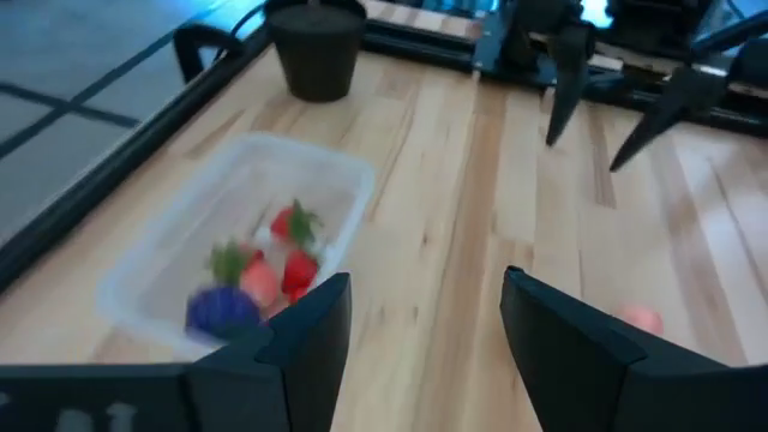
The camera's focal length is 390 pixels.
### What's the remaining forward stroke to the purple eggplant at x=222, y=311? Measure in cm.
12.0 centimetres.

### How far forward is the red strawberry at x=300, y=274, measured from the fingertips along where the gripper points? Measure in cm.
16.8 centimetres.

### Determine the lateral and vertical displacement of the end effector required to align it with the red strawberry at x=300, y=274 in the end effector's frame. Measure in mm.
Left by 77 millimetres and down by 84 millimetres.

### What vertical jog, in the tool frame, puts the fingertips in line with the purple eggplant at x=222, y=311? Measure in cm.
Down by 8.6 centimetres.

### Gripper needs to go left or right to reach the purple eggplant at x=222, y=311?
Left.

